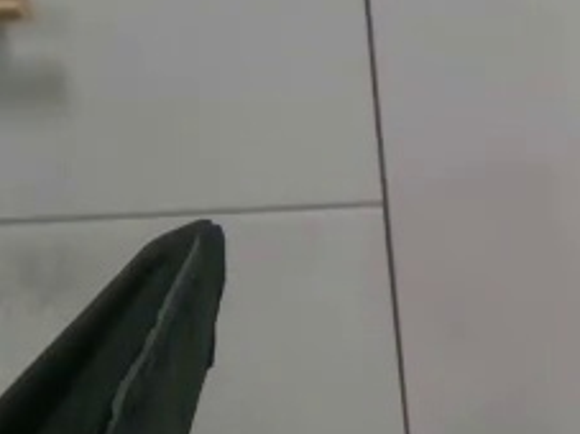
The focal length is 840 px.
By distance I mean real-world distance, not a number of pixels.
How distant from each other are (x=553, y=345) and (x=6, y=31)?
29.8cm

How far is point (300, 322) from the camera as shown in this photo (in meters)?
0.443

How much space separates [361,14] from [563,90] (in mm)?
95

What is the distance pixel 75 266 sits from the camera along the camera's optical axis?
0.441 meters

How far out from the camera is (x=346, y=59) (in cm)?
36.6

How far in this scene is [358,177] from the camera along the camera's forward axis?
39.5 centimetres

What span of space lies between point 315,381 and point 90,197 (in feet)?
0.491

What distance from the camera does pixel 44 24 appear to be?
37.8 centimetres

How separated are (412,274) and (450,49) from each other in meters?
0.118

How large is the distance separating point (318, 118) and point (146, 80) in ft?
0.241

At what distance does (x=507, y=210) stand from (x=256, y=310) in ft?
0.454

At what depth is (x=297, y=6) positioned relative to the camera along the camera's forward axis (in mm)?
358

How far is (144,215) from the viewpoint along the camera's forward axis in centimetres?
42.2

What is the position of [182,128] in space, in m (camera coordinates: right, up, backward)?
(-0.045, 0.038, -0.395)

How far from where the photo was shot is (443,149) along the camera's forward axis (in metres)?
0.383

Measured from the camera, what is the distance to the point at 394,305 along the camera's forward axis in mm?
432

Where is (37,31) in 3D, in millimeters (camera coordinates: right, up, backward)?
(-100, 75, -381)

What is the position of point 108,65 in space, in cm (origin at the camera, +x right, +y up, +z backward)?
(-7.3, 6.3, -38.4)
